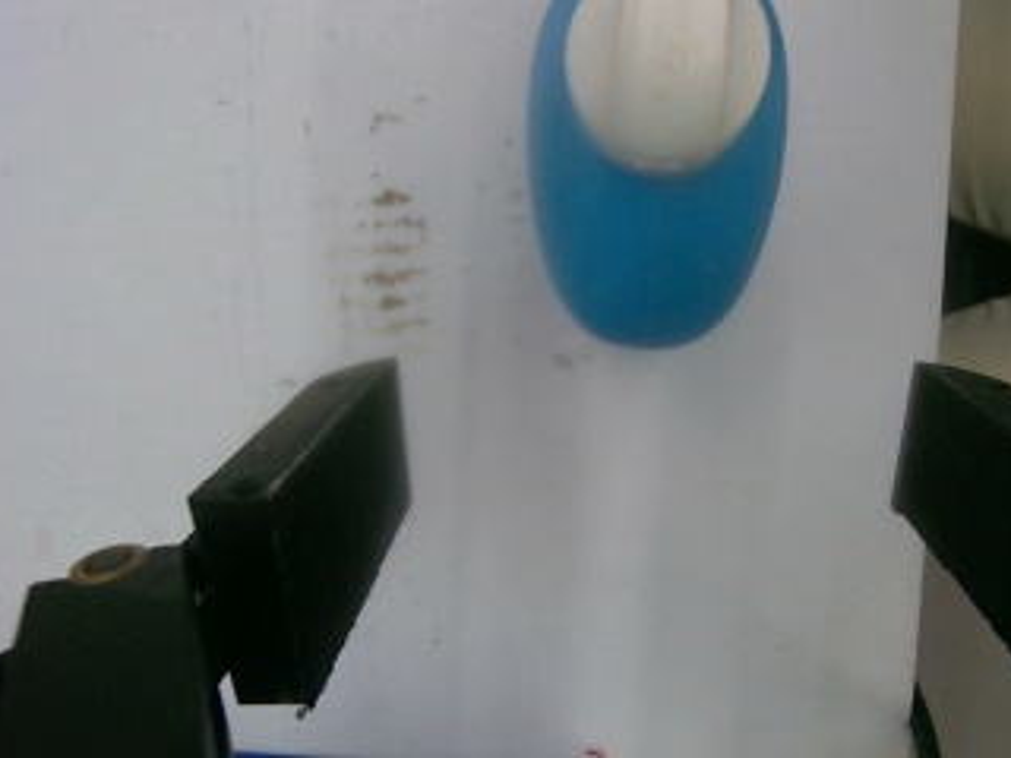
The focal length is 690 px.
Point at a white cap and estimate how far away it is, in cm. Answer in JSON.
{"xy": [665, 55], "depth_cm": 10.2}
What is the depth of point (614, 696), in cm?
32.0
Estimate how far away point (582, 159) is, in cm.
12.0
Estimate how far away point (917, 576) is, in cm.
30.7
